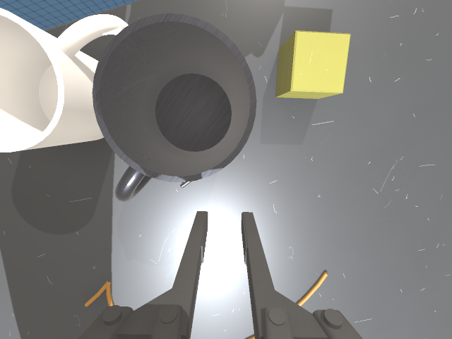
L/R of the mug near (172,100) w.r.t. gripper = left
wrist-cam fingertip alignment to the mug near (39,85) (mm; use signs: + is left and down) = 155, -67
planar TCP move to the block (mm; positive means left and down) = -63, -80
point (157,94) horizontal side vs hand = left
